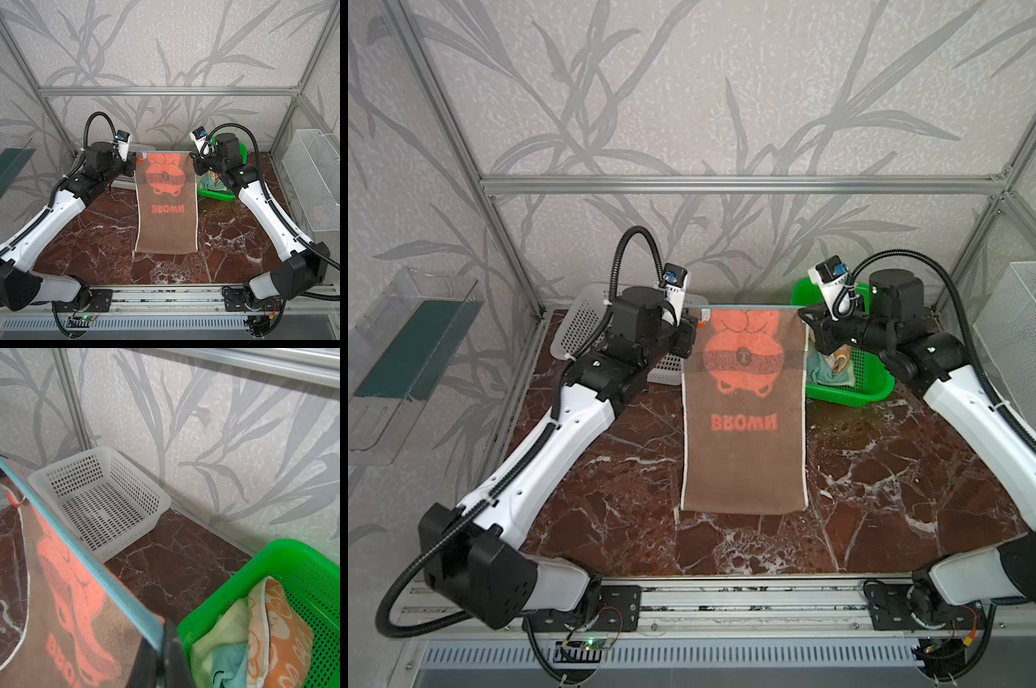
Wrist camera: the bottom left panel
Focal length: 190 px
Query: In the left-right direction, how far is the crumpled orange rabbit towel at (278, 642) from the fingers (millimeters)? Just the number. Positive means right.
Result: 193
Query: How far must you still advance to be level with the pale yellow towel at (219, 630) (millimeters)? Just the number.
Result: 174
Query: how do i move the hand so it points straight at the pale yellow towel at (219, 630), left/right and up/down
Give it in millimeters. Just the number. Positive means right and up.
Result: [122, -256]
